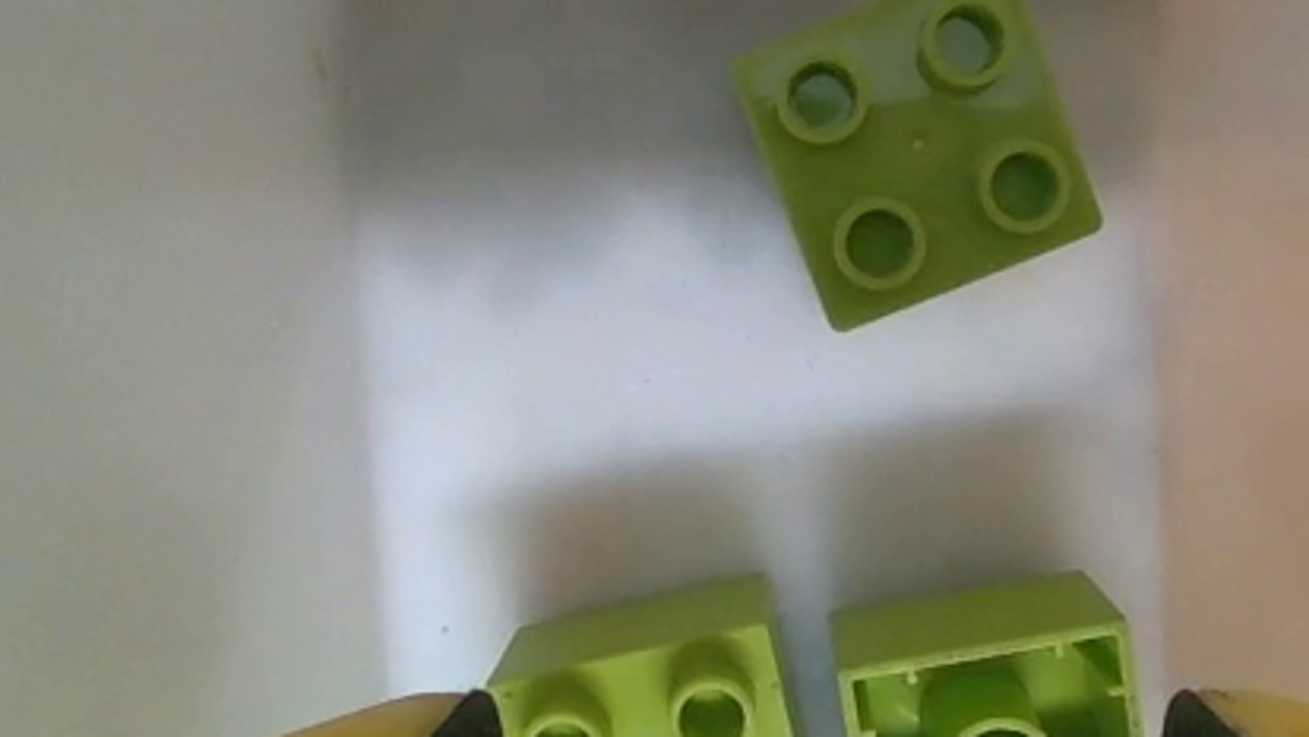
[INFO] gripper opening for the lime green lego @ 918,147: 3.0 centimeters
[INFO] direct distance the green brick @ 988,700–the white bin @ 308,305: 8.4 centimeters
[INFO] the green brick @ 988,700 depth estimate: 13.2 centimeters
